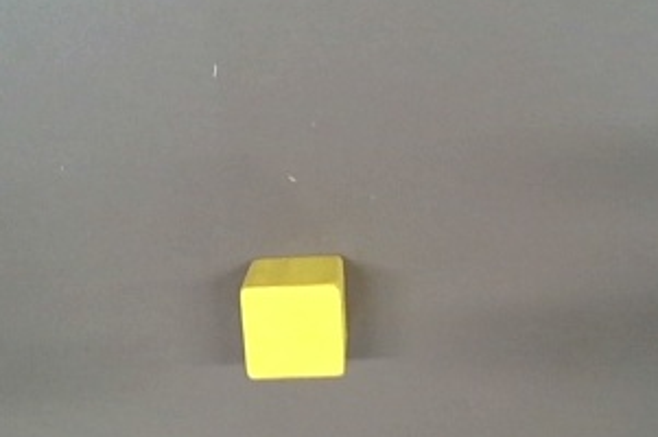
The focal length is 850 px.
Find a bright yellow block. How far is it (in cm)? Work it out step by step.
Position in the image: (291, 296)
Edges: (291, 259), (295, 377)
Span in the image = √((295 − 291)² + (377 − 259)²) = 118 px
True span ≈ 6.2 cm
Depth = focal length × true span ÷ span in the image = 850 × 6.2 ÷ 118 = 44.7 cm
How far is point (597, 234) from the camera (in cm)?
44.5
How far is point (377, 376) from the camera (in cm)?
47.7
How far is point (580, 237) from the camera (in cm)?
44.6
